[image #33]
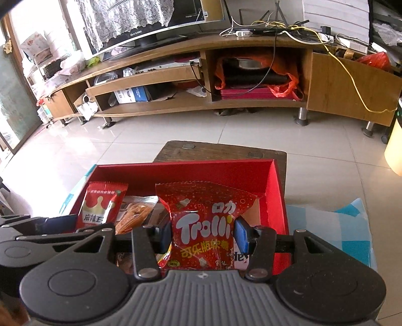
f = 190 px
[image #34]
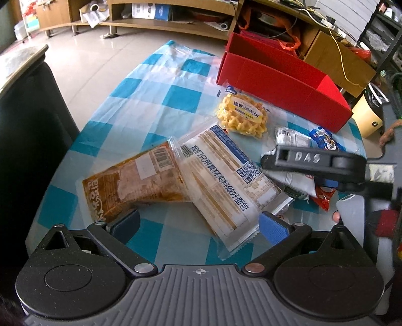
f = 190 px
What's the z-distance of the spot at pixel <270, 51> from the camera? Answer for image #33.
The distance from the camera to the spot at pixel <270, 51> is 0.580 m.
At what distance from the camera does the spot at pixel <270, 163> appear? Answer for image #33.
Looking through the camera, the spot at pixel <270, 163> is about 0.229 m away.
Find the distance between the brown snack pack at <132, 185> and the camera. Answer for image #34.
The camera depth at the brown snack pack at <132, 185> is 0.183 m.
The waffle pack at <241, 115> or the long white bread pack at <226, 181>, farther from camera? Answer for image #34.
Measured from the camera, the farther of the waffle pack at <241, 115> and the long white bread pack at <226, 181> is the waffle pack.
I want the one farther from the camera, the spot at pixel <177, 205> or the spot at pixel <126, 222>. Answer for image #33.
Of the spot at pixel <177, 205> and the spot at pixel <126, 222>, the camera is farther from the spot at pixel <126, 222>.
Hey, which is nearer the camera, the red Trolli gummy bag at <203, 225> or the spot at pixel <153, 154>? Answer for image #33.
Checking the red Trolli gummy bag at <203, 225> against the spot at pixel <153, 154>, the one with less depth is the red Trolli gummy bag at <203, 225>.
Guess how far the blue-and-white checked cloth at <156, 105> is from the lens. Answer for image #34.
The distance from the camera to the blue-and-white checked cloth at <156, 105> is 0.268 m.
